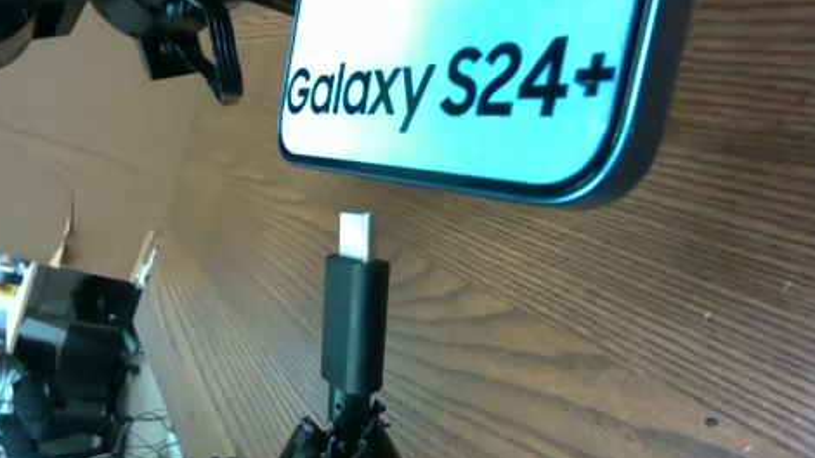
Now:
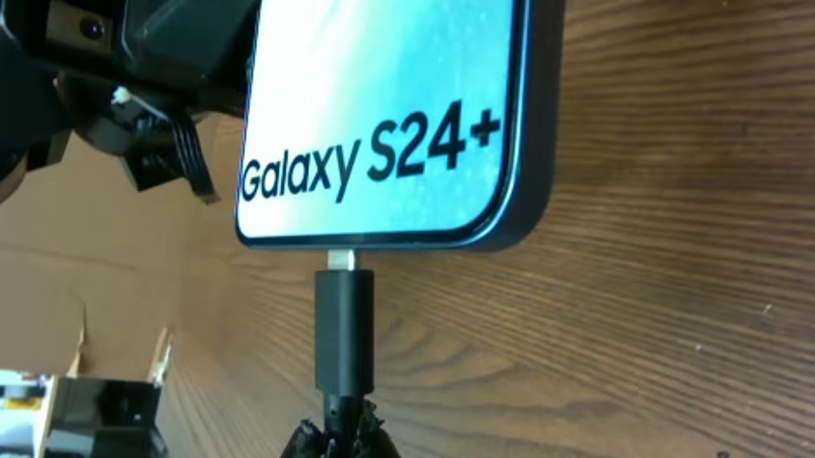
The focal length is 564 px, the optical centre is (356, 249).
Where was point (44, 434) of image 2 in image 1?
[17, 321]
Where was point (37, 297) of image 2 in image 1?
[25, 180]
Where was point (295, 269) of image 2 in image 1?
[298, 188]
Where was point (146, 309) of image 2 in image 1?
[135, 209]
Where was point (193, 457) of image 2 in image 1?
[169, 360]
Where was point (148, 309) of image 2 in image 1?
[137, 209]
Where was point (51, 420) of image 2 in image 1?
[25, 308]
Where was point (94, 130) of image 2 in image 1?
[112, 4]
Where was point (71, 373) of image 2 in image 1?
[54, 263]
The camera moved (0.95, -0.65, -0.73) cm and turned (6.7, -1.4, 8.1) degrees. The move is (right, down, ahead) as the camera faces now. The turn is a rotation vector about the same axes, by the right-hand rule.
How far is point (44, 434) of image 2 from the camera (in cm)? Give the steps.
Match in image 1: (17, 321)
Lens distortion: small
With the camera's turn undone = (17, 321) rotated by (-6.7, 1.4, -8.1) degrees = (45, 435)
Parallax in x = 45 - 44 = 1 px, too small to triangulate
Estimated depth ≈ 301.6 cm
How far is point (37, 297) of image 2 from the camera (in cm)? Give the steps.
Match in image 1: (25, 180)
Lens distortion: small
With the camera's turn undone = (25, 180) rotated by (-6.7, 1.4, -8.1) degrees = (42, 292)
Parallax in x = 42 - 37 = 5 px, too small to triangulate
Estimated depth ≈ 66.1 cm
